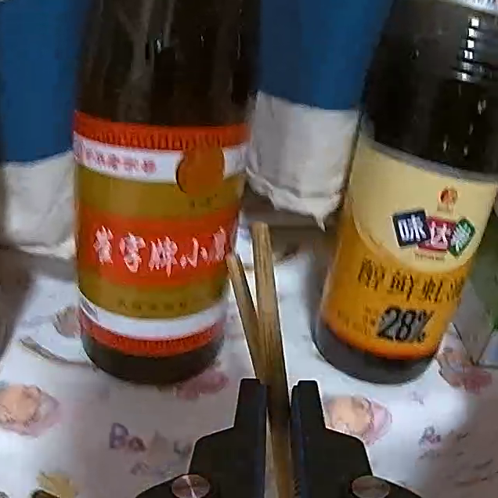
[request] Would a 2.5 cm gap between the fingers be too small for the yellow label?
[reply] yep
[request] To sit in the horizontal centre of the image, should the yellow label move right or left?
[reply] left
